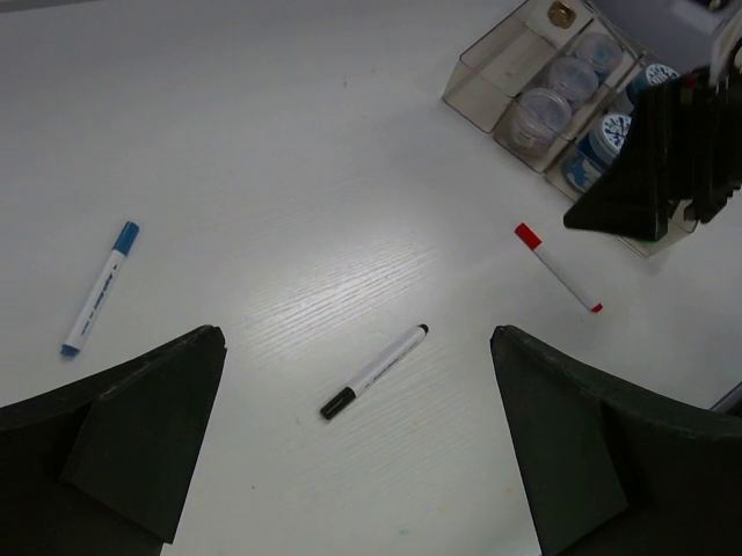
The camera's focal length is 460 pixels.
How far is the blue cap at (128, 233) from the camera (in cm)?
41.5
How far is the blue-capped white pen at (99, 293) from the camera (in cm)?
37.4
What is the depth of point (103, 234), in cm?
39.1
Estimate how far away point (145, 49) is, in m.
0.48
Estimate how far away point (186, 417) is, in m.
0.12
